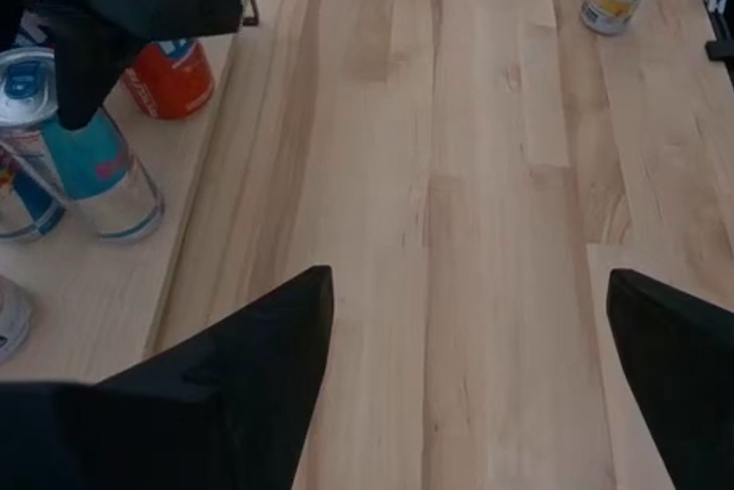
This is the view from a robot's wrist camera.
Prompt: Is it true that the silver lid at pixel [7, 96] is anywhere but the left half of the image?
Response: no

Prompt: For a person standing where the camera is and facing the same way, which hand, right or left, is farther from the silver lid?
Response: right

